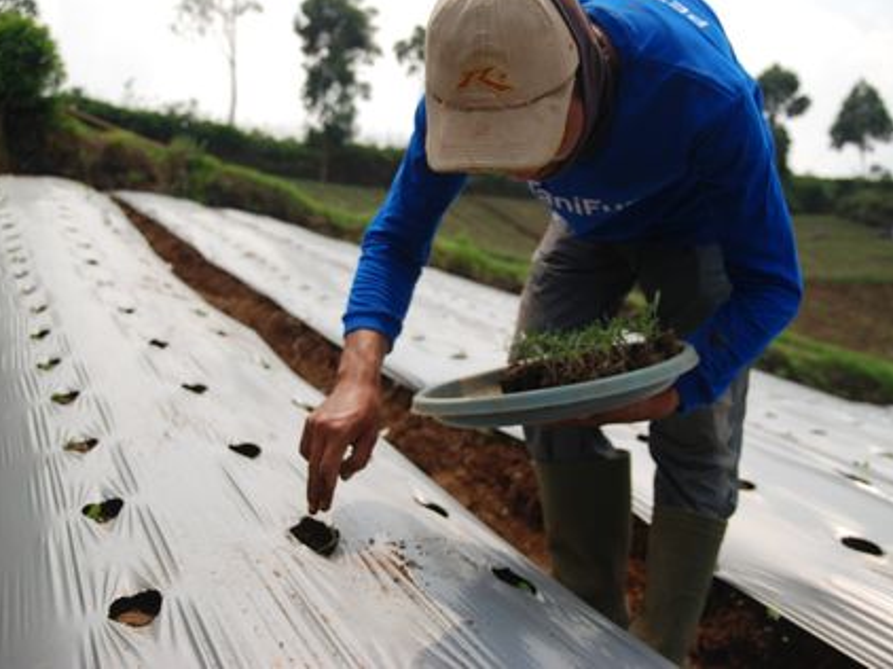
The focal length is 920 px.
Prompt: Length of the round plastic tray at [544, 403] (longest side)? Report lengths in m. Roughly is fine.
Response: 0.31 meters

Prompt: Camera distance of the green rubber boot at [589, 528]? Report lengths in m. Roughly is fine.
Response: 1.32 meters

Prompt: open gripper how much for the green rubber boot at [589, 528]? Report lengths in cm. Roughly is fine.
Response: 12 centimeters

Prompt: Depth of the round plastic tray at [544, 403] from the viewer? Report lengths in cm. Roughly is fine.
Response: 96 centimeters

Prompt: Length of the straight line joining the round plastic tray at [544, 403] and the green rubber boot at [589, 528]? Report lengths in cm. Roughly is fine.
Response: 43 centimeters

